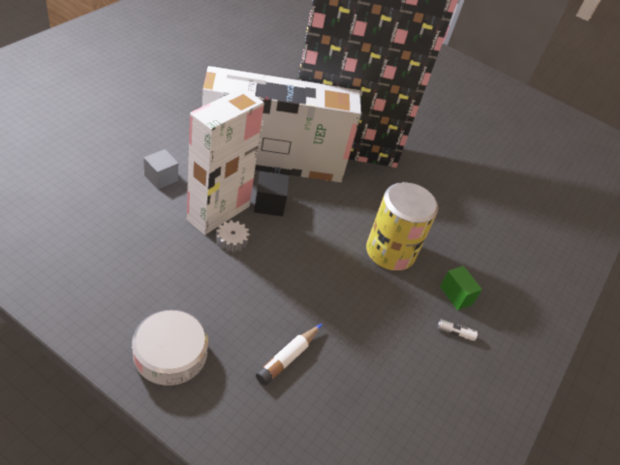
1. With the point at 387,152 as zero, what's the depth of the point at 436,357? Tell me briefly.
That's about -21.9 cm.
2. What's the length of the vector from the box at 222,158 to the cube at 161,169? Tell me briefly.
Roughly 14.7 cm in a straight line.
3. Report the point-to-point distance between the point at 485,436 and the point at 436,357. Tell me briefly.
They're about 11.1 cm apart.
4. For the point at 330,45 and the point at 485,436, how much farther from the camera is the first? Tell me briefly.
Just about 14.5 cm.
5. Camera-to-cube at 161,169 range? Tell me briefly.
That's 87.6 cm.
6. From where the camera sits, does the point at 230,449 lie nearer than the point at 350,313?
Yep.
